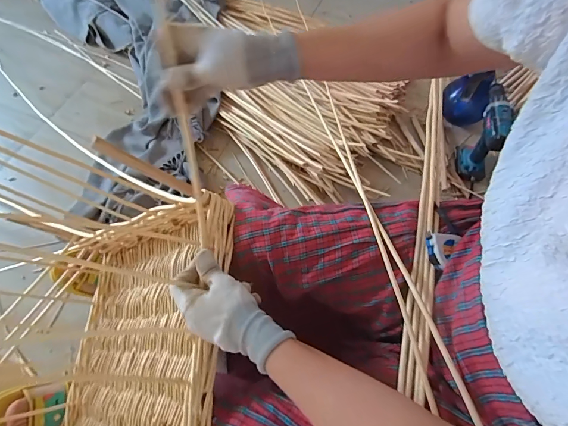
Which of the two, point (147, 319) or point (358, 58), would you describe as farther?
point (147, 319)

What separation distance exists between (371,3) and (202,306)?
4.528ft

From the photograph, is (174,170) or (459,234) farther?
(174,170)

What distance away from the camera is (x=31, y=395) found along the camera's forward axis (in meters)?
0.60

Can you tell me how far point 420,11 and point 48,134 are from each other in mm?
1149

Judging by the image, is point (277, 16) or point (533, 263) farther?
point (277, 16)

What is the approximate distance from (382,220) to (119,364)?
496 millimetres

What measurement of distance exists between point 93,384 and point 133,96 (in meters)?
0.89

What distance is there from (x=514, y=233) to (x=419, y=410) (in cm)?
18.1

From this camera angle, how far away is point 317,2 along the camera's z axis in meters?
1.32

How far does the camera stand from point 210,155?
3.306 feet

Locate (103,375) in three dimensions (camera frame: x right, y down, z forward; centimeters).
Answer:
(-31.6, 28.4, 59.1)

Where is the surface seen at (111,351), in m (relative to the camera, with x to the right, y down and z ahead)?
(-0.308, 0.248, 0.601)

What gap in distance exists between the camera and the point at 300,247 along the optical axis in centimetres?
47.9

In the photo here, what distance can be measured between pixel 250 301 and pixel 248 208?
0.531 feet

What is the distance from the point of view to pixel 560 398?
20.1 cm

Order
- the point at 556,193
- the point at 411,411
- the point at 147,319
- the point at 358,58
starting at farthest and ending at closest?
the point at 147,319
the point at 358,58
the point at 411,411
the point at 556,193

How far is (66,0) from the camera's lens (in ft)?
4.04

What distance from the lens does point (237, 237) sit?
1.641 ft

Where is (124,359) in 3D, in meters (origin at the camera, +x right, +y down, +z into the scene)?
(-0.269, 0.246, 0.568)

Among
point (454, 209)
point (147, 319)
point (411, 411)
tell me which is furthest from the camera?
point (147, 319)

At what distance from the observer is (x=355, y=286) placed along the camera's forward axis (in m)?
0.49

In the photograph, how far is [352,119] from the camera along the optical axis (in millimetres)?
963
